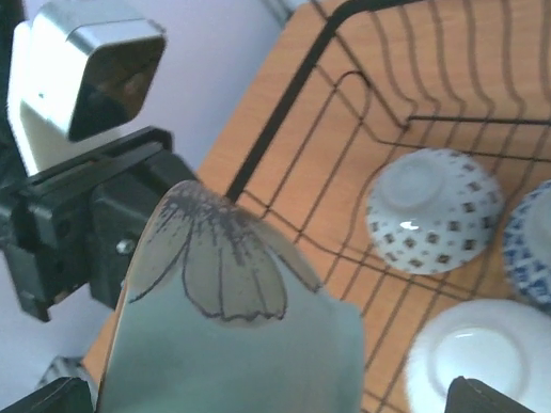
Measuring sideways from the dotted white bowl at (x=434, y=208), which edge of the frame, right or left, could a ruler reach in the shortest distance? right
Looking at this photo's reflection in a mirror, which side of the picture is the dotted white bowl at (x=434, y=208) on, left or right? left
